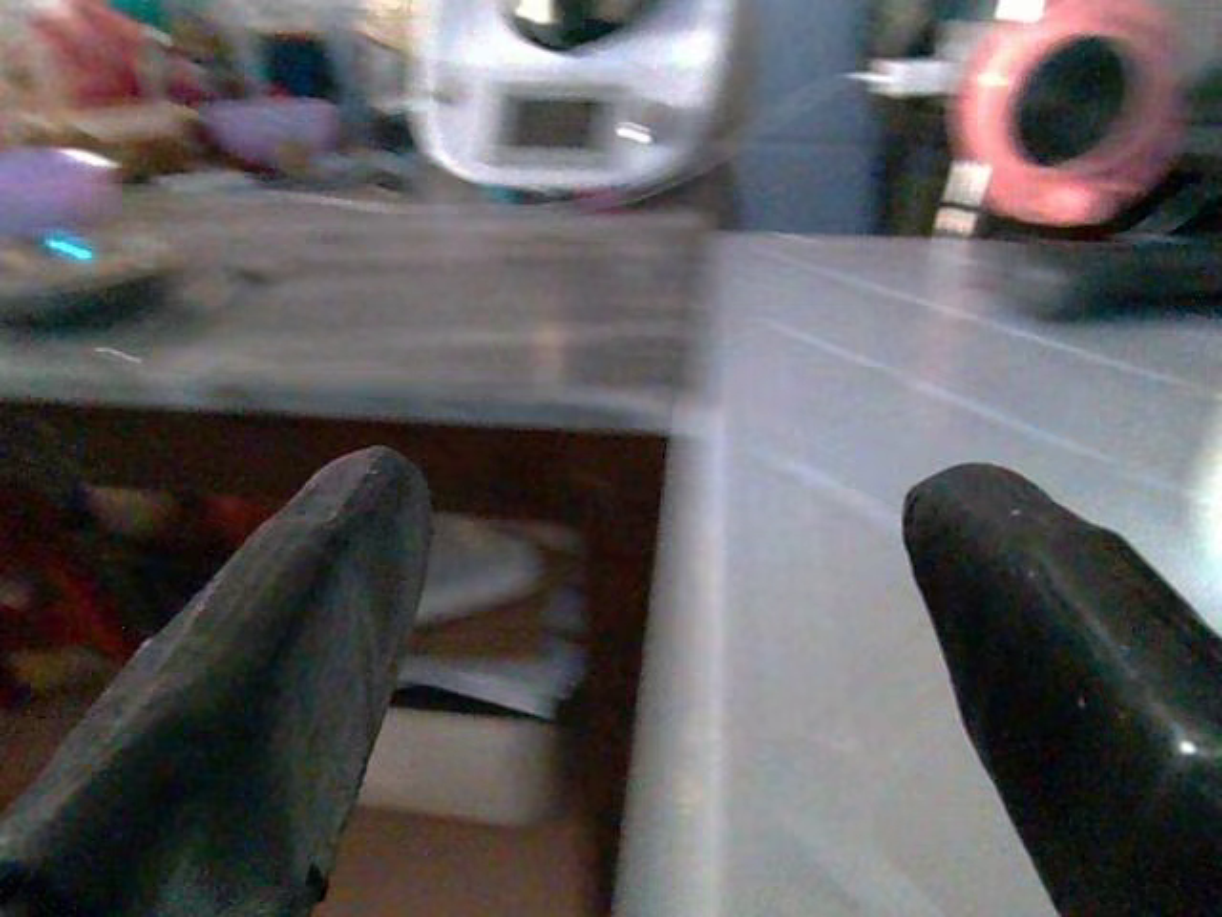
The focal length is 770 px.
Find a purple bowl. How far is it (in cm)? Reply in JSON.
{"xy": [252, 128], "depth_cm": 84.7}
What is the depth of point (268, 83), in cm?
87.5
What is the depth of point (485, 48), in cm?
69.4
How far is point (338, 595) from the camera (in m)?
0.072
